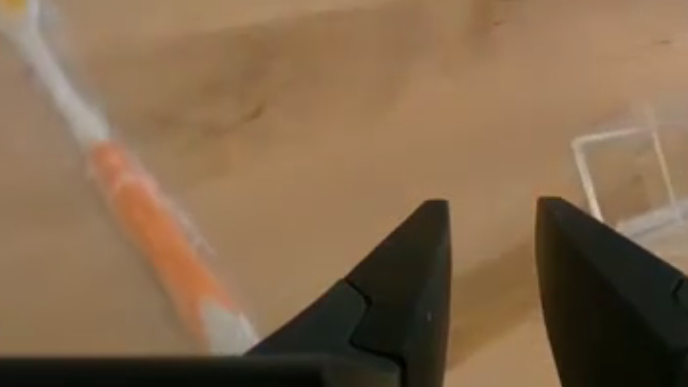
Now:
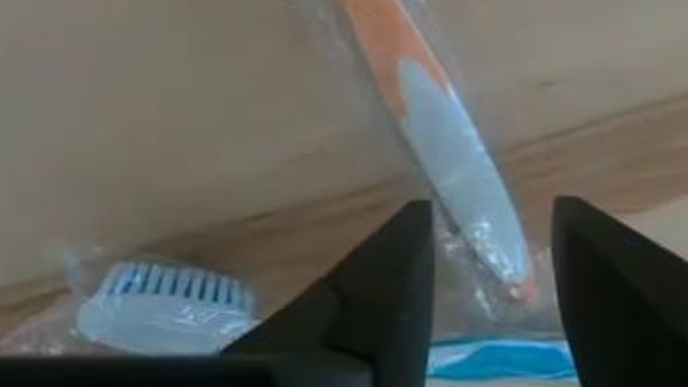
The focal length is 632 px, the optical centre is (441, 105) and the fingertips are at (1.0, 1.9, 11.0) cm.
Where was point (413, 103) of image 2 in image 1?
[213, 331]
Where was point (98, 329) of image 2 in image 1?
out of view
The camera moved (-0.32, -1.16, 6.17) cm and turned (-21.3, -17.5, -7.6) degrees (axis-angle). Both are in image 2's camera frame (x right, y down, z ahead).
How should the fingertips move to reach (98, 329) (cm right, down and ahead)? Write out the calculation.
In image 1: out of view, so can't triangulate
Depth by eye ≈ 11.7 cm
Right of the camera = (x - centre x) · depth / focal length = (98 - 441) · 11.7 / 632 = -6.3 cm
Down from the camera = (y - centre y) · depth / focal length = (329 - 105) · 11.7 / 632 = 4.1 cm
From the fingertips = (right, down, depth) - fingertips = (-6.3, 4.1, 11.7) - (1.0, 1.9, 11.0) = (-7.3, 2.2, 0.7) cm
Between the fingers? no
